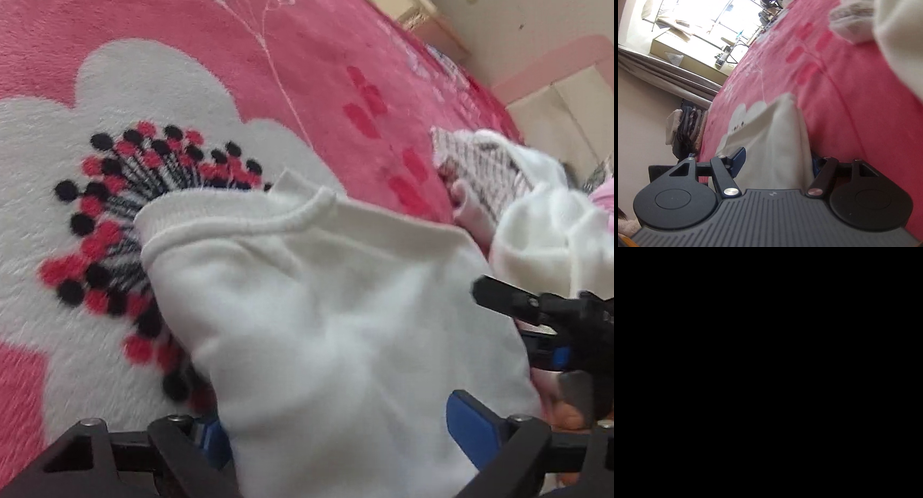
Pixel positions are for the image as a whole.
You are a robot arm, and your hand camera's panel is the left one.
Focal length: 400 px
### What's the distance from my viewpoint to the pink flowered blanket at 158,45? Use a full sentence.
The z-distance from the camera to the pink flowered blanket at 158,45 is 8.3 in.

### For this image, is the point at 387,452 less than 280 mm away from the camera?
Yes.

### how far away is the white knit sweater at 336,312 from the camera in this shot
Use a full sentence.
The white knit sweater at 336,312 is at a depth of 6.2 in.

